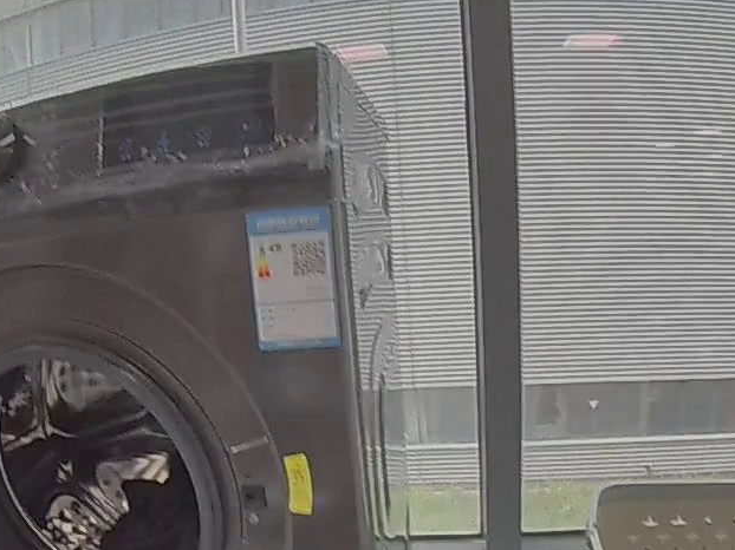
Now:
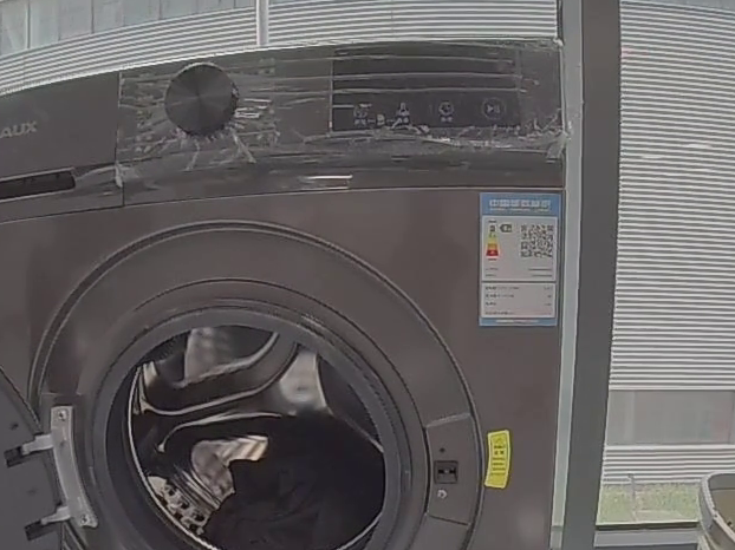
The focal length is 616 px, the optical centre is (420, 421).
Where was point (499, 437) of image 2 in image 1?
[296, 461]
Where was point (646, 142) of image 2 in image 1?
[553, 131]
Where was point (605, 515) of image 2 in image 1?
[549, 519]
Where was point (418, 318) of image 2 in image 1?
[204, 344]
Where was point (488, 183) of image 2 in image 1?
[254, 203]
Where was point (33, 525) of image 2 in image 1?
out of view
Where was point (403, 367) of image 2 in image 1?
[199, 394]
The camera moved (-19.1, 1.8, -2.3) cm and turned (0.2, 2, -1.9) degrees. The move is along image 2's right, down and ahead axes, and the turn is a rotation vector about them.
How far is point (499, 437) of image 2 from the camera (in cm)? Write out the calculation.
In image 1: (296, 461)
Lens distortion: small
With the camera's turn undone = (296, 461) rotated by (-0.2, -2, 1.9) degrees = (272, 459)
Disparity in x = 272 − 499 = -227 px
Pixels from centre = 272 − 420 = -148 px
Depth = (focal length × move right − pixels from centre × move ahead) ÷ disparity = (616 × (-19.1) − (-148) × (-2.3)) ÷ (-227) = (-11765.6 − 340.4) ÷ (-227) = -12106 ÷ (-227) = 53.3 cm
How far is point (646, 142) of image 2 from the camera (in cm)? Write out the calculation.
In image 1: (553, 131)
Lens distortion: too large to triangulate
Estimated depth ≈ 96.9 cm
